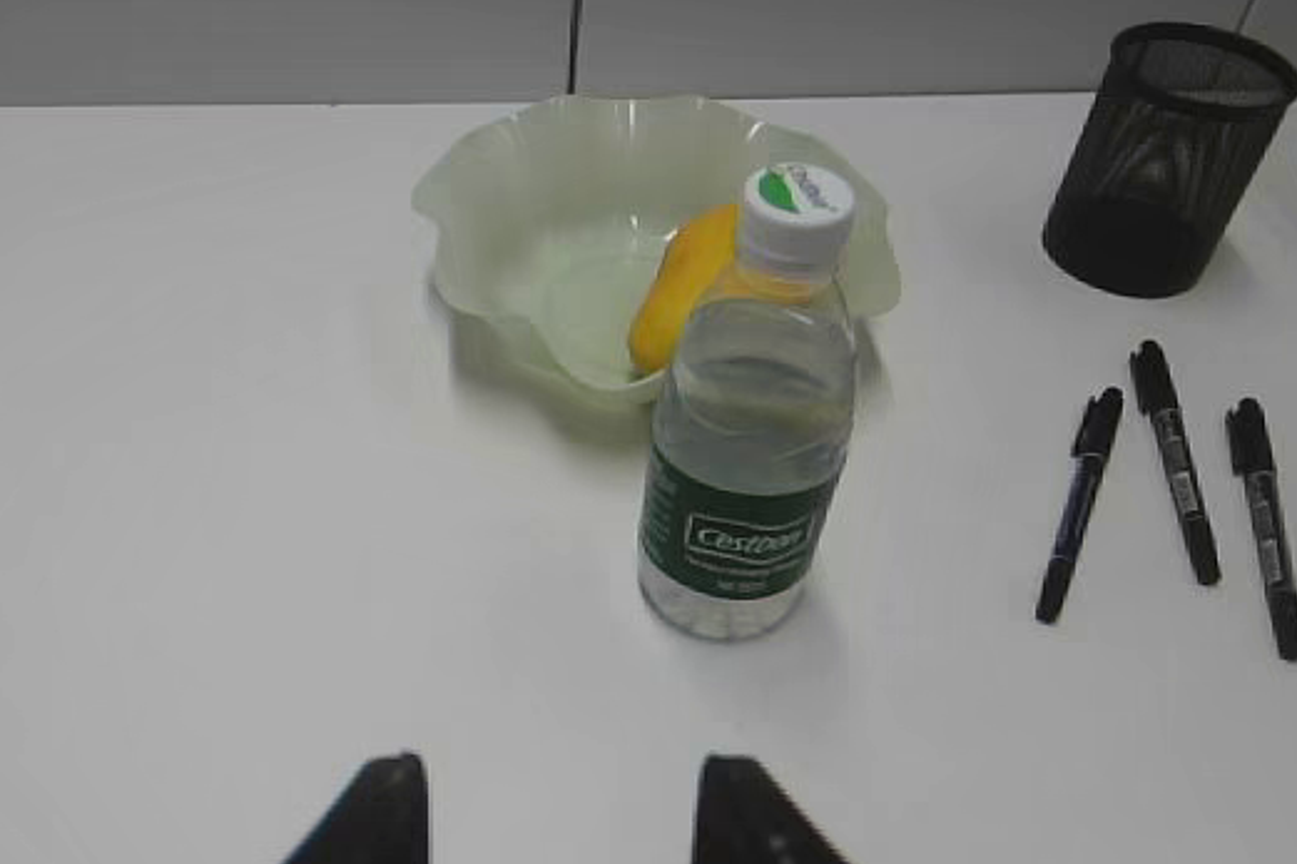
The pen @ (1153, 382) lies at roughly 543 mm from the camera.
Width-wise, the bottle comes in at 58 mm.
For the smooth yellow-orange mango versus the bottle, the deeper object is the smooth yellow-orange mango.
